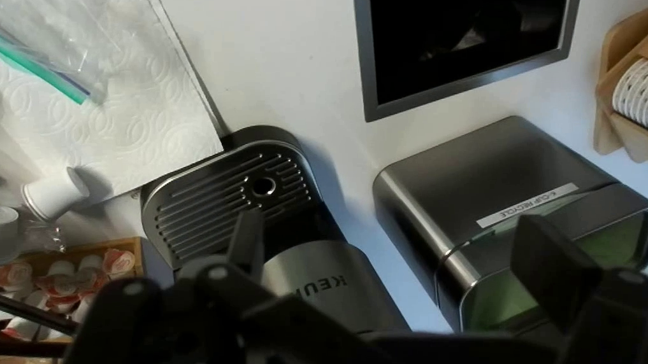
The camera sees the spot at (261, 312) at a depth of 9.3 cm.
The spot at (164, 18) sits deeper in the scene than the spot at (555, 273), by 28.8 cm.
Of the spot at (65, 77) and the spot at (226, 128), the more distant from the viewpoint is the spot at (226, 128).
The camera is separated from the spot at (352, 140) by 58.3 cm.
